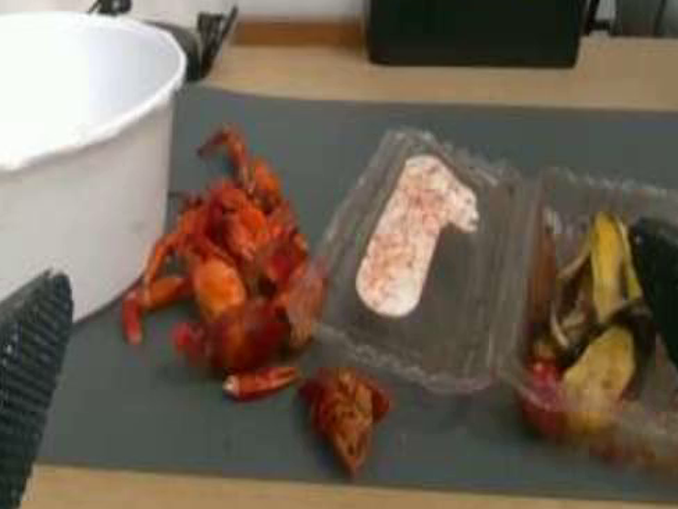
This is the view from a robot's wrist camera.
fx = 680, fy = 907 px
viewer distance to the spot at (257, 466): 11.9 in
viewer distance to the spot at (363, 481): 11.9 in
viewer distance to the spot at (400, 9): 28.1 in
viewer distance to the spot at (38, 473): 11.6 in
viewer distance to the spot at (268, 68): 28.7 in
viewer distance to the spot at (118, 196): 13.9 in
